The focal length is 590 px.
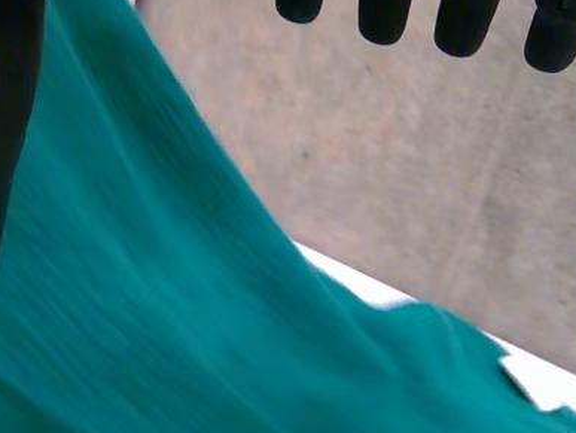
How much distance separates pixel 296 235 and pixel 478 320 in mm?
234

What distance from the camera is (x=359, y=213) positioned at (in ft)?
2.157

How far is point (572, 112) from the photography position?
20.78 inches

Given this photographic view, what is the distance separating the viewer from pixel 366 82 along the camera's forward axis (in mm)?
651

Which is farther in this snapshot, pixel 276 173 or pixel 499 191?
pixel 276 173

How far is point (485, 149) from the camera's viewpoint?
57.3cm

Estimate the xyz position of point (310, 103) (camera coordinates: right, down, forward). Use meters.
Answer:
(0.026, -0.132, 0.697)

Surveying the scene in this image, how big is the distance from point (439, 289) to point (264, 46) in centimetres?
36.6

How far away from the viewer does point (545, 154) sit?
1.776 ft

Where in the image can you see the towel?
(179, 405)

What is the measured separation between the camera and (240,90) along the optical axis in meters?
0.762

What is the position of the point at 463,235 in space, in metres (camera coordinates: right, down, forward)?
(0.174, 0.020, 0.586)

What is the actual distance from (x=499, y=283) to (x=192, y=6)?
545mm

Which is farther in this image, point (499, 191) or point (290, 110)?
point (290, 110)

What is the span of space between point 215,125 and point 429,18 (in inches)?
12.28

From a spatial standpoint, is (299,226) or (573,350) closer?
(573,350)

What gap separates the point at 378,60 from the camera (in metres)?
0.643

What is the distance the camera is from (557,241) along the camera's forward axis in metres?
0.534
